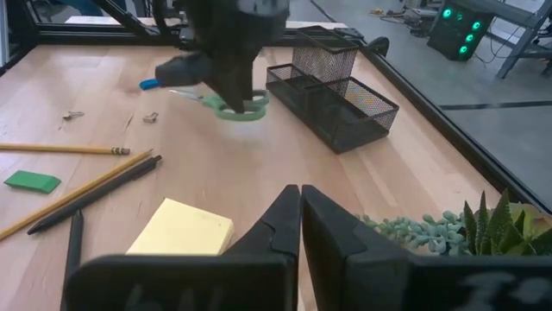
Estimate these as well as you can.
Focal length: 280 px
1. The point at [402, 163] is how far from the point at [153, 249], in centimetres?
32.4 cm
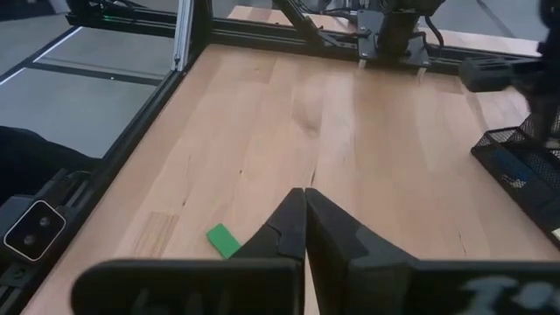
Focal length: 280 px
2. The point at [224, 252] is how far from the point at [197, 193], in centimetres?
8.1 cm
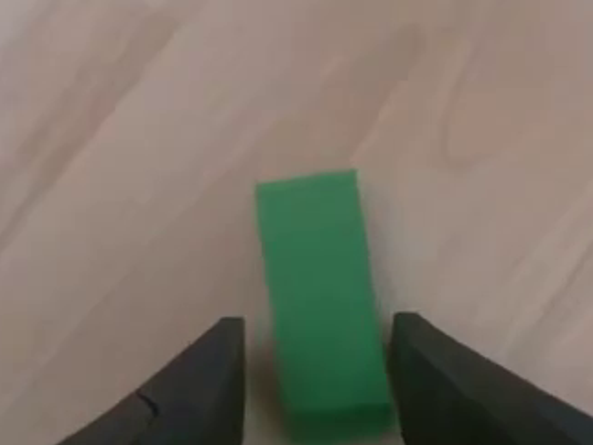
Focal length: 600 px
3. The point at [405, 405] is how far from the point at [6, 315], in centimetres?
7.7 cm
